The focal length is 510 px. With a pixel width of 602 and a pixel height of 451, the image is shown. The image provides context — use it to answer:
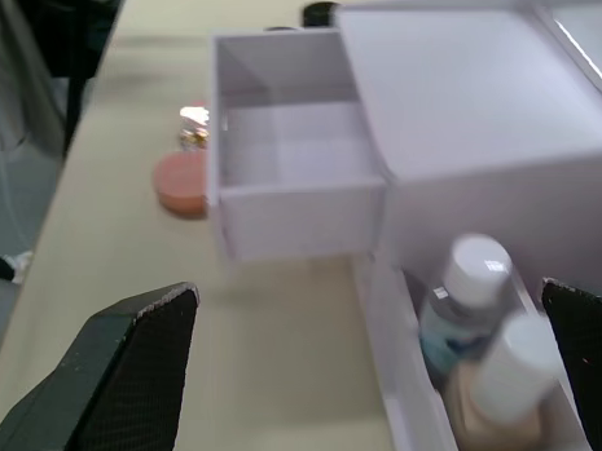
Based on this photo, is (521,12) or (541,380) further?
(521,12)

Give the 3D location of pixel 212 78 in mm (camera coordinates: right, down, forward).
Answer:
(-49, -83, 294)

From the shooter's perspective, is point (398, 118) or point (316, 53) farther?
point (316, 53)

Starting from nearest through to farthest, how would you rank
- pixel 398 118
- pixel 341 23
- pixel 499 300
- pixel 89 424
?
pixel 89 424 → pixel 499 300 → pixel 398 118 → pixel 341 23

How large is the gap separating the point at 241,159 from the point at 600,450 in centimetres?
24.6

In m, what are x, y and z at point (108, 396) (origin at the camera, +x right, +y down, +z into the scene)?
(-0.024, 0.021, 0.064)

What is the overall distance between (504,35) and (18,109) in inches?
44.41

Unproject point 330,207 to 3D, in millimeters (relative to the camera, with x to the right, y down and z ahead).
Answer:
(14, -8, 231)

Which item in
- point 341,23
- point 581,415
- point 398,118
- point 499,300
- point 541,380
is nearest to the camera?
point 581,415

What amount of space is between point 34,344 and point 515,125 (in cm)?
29.4

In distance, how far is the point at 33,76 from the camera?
3.637 feet

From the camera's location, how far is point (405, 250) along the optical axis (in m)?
0.257

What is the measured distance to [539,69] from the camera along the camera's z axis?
283 millimetres

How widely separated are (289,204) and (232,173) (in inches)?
2.85

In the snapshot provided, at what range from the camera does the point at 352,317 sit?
1.035 ft

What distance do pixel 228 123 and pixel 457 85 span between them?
0.450 feet

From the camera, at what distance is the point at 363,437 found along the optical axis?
0.265 metres

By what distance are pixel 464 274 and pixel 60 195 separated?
30.9 centimetres

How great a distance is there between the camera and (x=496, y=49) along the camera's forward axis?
0.979ft

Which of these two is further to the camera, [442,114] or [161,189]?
[161,189]

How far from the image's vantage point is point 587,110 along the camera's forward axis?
25.5 centimetres

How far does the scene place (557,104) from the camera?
0.259 metres

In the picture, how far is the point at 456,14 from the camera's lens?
12.84 inches
